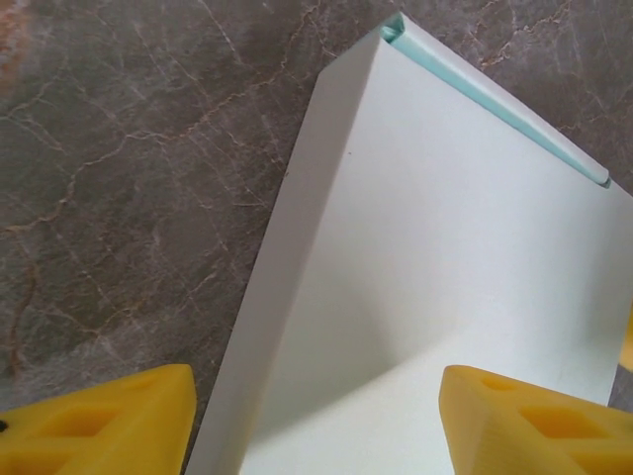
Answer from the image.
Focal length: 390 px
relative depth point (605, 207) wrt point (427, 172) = 3.7cm
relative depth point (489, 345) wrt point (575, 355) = -2.1cm
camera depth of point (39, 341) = 10.2cm
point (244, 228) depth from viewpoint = 12.4cm
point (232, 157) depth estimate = 12.0cm
